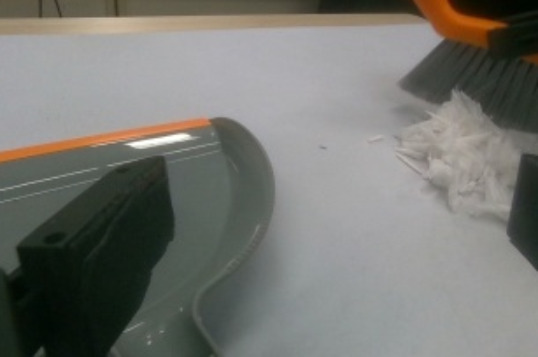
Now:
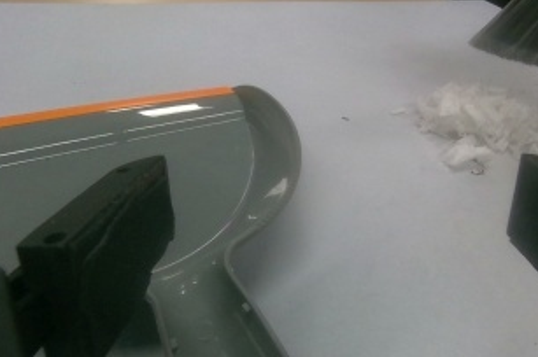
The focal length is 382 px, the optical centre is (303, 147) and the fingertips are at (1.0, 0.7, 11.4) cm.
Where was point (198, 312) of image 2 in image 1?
out of view
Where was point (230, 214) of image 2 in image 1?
[204, 253]
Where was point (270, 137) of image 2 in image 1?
[246, 169]
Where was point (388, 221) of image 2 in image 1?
[365, 254]
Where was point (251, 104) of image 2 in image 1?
[227, 136]
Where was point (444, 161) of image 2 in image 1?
[421, 189]
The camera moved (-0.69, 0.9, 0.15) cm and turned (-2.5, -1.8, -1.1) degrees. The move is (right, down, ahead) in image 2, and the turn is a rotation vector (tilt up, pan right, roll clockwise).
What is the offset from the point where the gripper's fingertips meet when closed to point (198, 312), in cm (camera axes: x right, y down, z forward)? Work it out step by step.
Match in image 1: out of view, so can't triangulate
Estimated depth: about 12.4 cm
Right of the camera = (x - centre x) * depth / focal length = (198 - 303) * 12.4 / 382 = -3.4 cm
Down from the camera = (y - centre y) * depth / focal length = (312 - 147) * 12.4 / 382 = 5.4 cm
From the fingertips = (right, down, depth) - fingertips = (-3.4, 5.4, 12.4) - (1.0, 0.7, 11.4) = (-4.4, 4.7, 1.0) cm
If I closed now, would that point be between the fingertips? no
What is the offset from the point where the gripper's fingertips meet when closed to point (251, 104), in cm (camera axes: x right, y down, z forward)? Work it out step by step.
Match in image 1: (227, 136)
Lens distortion: small
Corrected for the turn = (227, 136) rotated by (2.5, 1.8, 1.1) degrees = (240, 118)
Parallax in y = 118 - 104 = 14 px
Pixels from centre = 118 - 147 = -29 px
Depth = (focal length * move down - pixels from centre * move ahead) / parallax = (382 * 0.9 - (-29) * 0.15) / 14 = (343.8 - (-4.35)) / 14 = 348.15 / 14 = 24.9 cm
Right of the camera = (x - centre x) * depth / focal length = (251 - 303) * 24.9 / 382 = -3.4 cm
Down from the camera = (y - centre y) * depth / focal length = (104 - 147) * 24.9 / 382 = -2.8 cm
From the fingertips = (right, down, depth) - fingertips = (-3.4, -2.8, 24.9) - (1.0, 0.7, 11.4) = (-4.4, -3.5, 13.5) cm
If I closed now, would that point be between the fingertips? no
